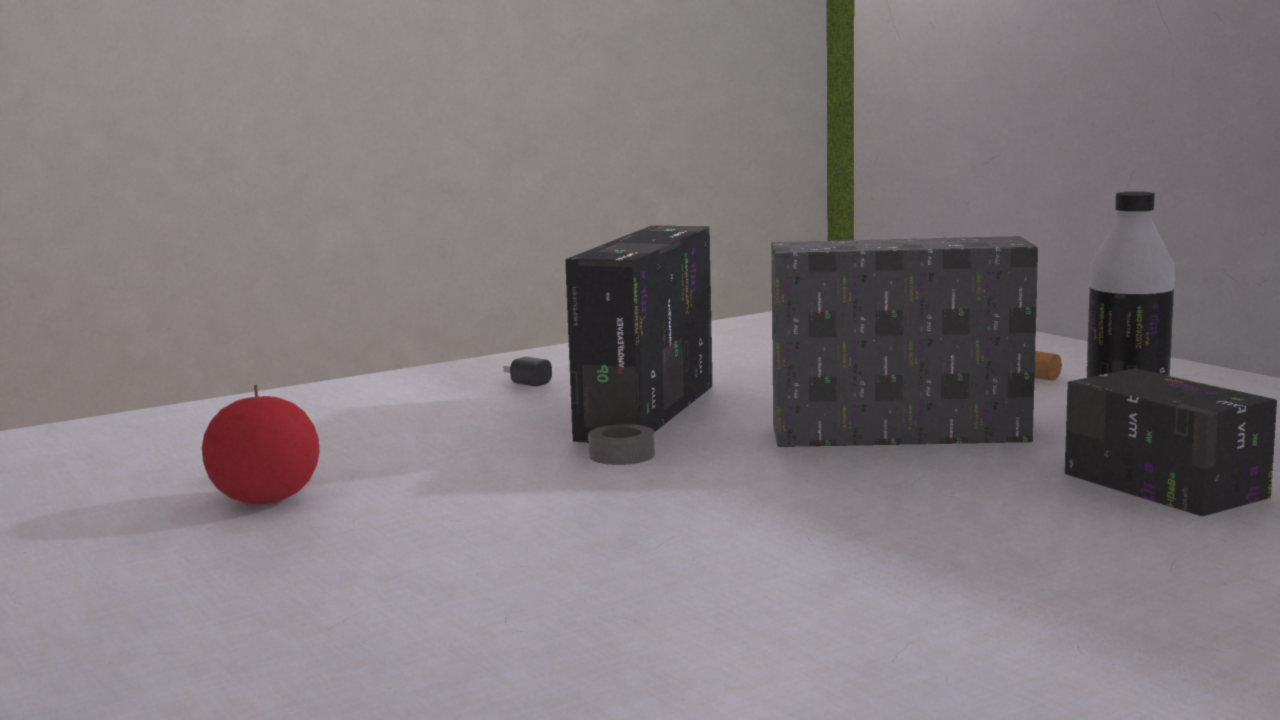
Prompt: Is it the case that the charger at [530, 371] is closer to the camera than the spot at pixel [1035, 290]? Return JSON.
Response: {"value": false}

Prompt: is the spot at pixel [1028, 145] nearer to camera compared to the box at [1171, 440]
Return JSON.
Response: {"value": false}

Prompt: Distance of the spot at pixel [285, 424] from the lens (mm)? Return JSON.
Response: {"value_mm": 1073}

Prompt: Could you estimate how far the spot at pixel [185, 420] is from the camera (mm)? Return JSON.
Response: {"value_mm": 1352}

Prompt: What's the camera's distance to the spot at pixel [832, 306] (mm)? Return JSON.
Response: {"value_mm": 1181}

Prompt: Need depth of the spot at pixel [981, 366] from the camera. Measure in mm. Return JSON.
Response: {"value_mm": 1187}

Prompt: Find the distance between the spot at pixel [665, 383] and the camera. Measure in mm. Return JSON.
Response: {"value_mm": 1283}

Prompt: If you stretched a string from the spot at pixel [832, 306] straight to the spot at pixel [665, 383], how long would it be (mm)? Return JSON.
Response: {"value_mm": 176}

